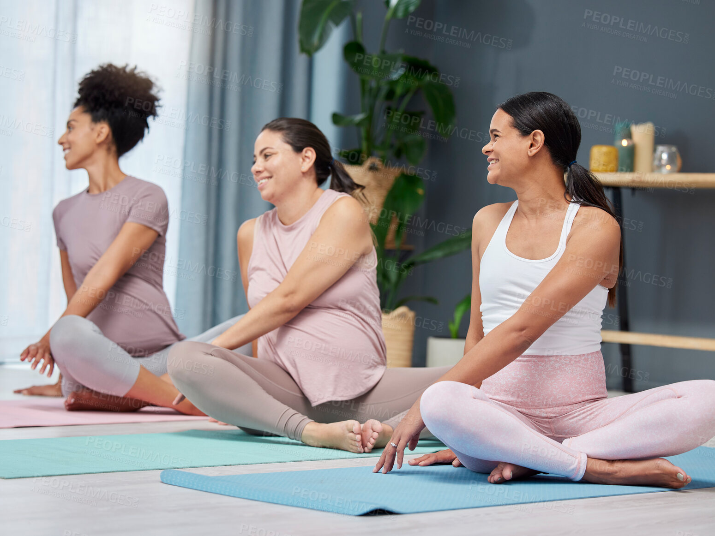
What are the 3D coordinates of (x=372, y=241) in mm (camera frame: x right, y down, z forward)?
(34, -62, 3877)

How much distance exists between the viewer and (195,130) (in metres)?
7.59

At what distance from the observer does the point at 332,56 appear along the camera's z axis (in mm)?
8336

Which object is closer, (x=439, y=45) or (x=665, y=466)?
(x=665, y=466)

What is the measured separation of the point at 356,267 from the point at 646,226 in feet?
10.7

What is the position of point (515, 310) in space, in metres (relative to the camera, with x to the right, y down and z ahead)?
(0.28, 0.07, 2.90)

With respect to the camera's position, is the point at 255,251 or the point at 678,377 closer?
the point at 255,251

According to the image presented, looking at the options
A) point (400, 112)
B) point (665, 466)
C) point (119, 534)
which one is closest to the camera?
point (119, 534)

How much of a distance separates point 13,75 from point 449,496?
4.83m

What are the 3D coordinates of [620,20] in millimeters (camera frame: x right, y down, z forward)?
(1133, -1068, 7170)

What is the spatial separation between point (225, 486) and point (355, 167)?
514cm

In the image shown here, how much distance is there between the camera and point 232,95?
770 cm

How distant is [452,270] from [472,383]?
5.60 meters

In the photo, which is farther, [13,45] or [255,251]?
[13,45]

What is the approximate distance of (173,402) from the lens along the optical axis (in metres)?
3.83

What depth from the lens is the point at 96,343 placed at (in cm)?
419

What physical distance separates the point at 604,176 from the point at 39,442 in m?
3.58

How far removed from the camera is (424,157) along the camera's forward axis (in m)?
8.55

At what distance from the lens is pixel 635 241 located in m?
6.92

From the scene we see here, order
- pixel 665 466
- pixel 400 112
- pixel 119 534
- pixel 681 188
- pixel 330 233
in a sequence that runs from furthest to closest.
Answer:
1. pixel 400 112
2. pixel 681 188
3. pixel 330 233
4. pixel 665 466
5. pixel 119 534

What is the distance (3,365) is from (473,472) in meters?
4.33

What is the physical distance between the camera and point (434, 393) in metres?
2.51

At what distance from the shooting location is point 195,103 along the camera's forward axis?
300 inches
